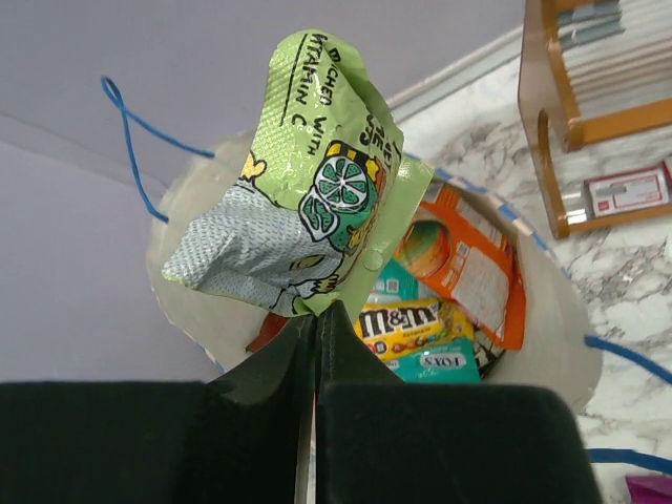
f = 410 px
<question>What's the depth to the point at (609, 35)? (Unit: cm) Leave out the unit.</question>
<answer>34.1</answer>
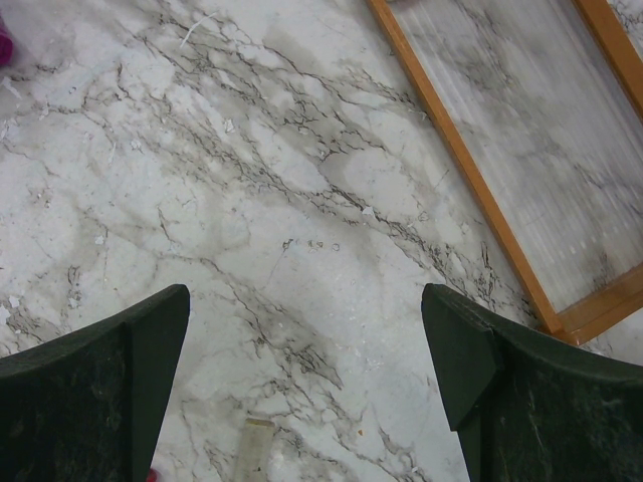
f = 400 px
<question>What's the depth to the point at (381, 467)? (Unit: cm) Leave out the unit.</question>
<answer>28.0</answer>
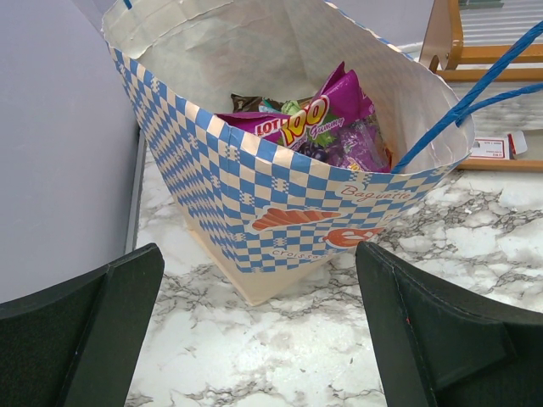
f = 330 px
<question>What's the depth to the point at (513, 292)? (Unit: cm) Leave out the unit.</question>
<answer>37.5</answer>
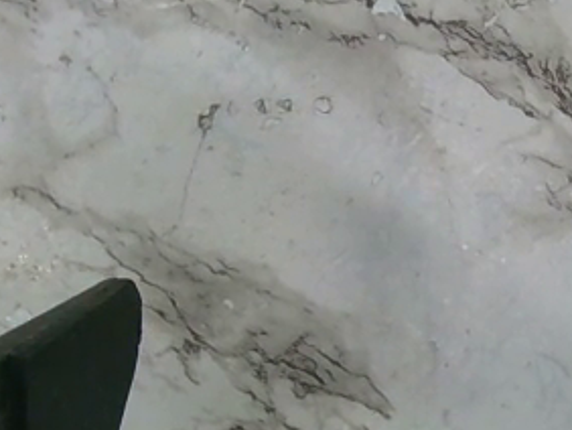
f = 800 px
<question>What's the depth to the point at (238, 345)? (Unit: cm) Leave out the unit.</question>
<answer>25.8</answer>
